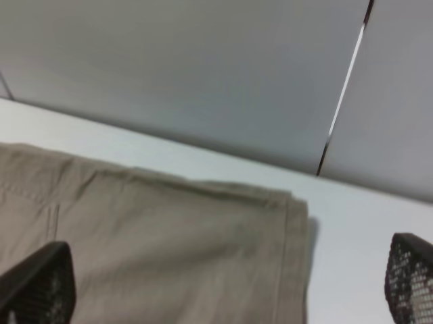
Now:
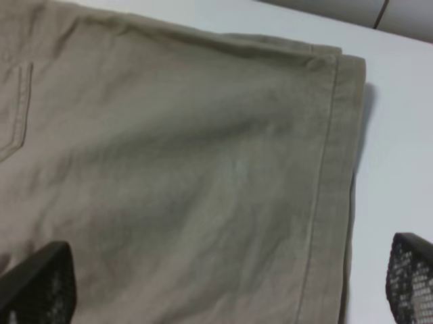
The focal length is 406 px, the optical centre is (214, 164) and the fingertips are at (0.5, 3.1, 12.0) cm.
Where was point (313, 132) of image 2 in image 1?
[272, 255]
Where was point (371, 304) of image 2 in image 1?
out of view
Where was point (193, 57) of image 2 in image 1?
[182, 199]
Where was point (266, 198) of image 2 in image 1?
[238, 307]
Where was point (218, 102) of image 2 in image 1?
[201, 232]
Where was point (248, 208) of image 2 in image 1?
[224, 316]
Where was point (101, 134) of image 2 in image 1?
[113, 258]
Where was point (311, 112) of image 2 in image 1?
[270, 239]
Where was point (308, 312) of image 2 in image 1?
out of view
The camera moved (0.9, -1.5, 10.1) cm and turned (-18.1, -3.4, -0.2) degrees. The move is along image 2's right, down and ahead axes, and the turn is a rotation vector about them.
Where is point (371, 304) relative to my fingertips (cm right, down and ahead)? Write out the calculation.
Same point in image 1: out of view, so can't triangulate
Depth by eye ≈ 24.4 cm
Right of the camera ≈ 9.3 cm
Down from the camera ≈ 8.3 cm
From the fingertips = (right, down, depth) − fingertips = (9.3, 8.3, 24.4) − (0.5, 3.1, 12.0) = (8.8, 5.2, 12.4) cm
Between the fingers? no
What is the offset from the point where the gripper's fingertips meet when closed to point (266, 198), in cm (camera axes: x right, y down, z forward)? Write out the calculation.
Same point in image 1: (238, 307)
Lens distortion: small, but the point shifts too little to triangulate reliably
Depth by eye ≈ 26.6 cm
Right of the camera = (x − centre x) × depth ÷ focal length = (266 − 214) × 26.6 ÷ 406 = 3.4 cm
Down from the camera = (y − centre y) × depth ÷ focal length = (198 − 164) × 26.6 ÷ 406 = 2.2 cm
From the fingertips = (right, down, depth) − fingertips = (3.4, 2.2, 26.6) − (0.5, 3.1, 12.0) = (2.9, -0.9, 14.6) cm
Between the fingers? no
